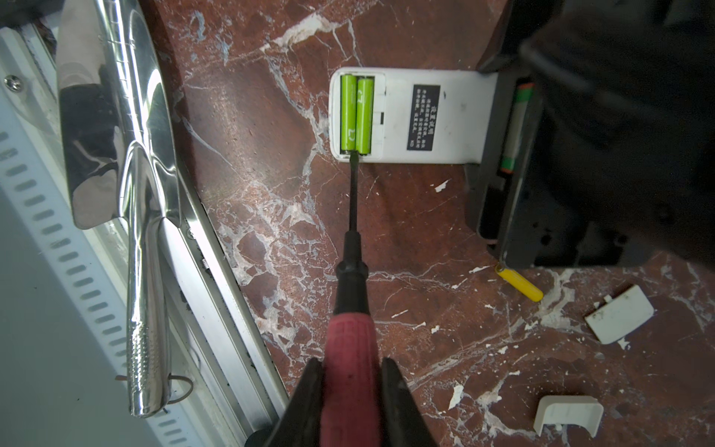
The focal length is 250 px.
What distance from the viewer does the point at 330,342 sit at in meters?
0.09

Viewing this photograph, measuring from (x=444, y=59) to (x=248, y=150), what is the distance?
0.15m

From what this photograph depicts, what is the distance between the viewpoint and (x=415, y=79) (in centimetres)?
15.4

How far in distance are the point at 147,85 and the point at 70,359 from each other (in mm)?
234

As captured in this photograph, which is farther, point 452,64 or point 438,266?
point 438,266

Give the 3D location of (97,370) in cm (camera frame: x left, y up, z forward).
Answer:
(22.4, -12.1, 22.5)

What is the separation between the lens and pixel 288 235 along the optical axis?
20.2cm

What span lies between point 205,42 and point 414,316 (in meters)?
0.25

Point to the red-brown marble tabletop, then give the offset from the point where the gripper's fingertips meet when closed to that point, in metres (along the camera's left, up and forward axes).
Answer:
(251, 135), offset (0.069, 0.112, 0.090)

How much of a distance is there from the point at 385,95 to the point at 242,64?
0.335 feet

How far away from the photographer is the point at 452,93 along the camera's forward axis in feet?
0.51

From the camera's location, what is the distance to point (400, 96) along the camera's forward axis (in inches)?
6.16

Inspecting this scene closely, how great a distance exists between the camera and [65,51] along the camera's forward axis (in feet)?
0.50

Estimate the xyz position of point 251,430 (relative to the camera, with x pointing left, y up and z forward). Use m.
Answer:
(0.094, -0.187, 0.246)

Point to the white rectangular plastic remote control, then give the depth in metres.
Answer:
(425, 116), 0.161 metres

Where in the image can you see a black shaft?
(353,197)

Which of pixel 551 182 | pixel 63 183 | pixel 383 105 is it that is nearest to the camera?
pixel 551 182

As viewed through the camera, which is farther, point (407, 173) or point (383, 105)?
point (407, 173)

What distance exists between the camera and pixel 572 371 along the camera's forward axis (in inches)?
9.35

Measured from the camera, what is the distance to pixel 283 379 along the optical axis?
23.4 centimetres
